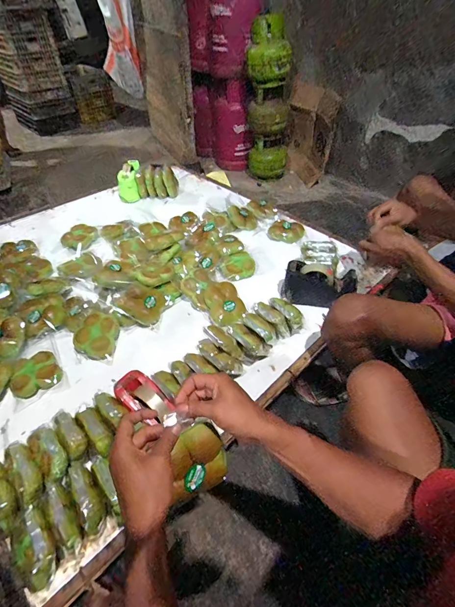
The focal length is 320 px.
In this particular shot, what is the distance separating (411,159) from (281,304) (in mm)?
1199

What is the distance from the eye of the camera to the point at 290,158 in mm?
2063

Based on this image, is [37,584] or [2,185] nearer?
[37,584]

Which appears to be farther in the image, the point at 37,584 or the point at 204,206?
the point at 204,206

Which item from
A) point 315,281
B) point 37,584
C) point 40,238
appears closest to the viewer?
point 37,584

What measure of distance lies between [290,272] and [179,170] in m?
0.955

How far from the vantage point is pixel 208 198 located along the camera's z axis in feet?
4.355

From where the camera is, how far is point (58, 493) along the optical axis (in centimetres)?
51.9

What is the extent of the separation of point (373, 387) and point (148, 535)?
40.4 cm

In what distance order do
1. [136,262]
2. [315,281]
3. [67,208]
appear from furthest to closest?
[67,208], [136,262], [315,281]

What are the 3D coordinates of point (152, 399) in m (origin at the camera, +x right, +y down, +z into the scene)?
(-0.145, 0.185, 0.613)

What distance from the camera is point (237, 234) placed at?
44.84 inches

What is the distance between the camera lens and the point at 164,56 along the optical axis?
1828mm

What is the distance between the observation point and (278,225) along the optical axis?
3.885ft

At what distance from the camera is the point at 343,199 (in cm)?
197.3

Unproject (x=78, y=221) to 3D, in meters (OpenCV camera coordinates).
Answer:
(-0.593, -0.326, 1.259)

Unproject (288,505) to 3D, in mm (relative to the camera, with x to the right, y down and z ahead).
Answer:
(153, 508, 795)

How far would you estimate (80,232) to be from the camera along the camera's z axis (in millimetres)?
1144

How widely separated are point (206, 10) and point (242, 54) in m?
0.308

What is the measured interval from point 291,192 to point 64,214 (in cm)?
140.6

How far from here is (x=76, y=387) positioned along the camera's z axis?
0.748m

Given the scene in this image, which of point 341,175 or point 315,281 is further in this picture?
point 341,175

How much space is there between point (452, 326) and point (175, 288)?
0.697 m
